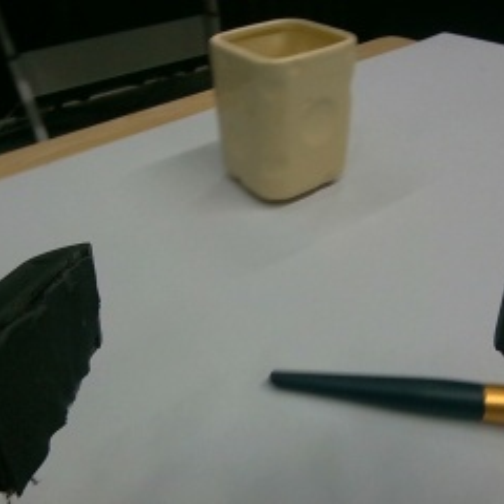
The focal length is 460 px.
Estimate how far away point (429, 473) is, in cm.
19.8
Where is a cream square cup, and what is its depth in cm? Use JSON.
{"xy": [282, 59], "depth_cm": 28.4}
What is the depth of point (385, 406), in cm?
22.3
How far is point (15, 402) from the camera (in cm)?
6.6
